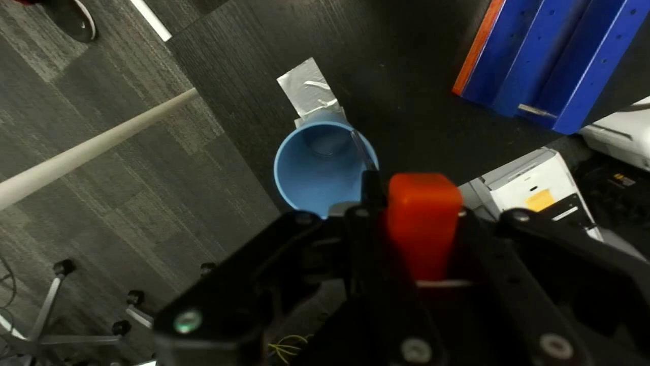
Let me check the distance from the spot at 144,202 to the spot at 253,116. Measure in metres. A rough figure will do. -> 1.22 metres or so.
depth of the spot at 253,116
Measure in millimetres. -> Looks like 418 millimetres.
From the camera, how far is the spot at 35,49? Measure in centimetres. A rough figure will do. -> Approximately 122 centimetres.
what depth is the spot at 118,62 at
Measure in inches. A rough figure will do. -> Close to 49 inches.
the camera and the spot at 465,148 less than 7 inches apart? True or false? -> false
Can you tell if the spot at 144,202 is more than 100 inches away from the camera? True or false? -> false
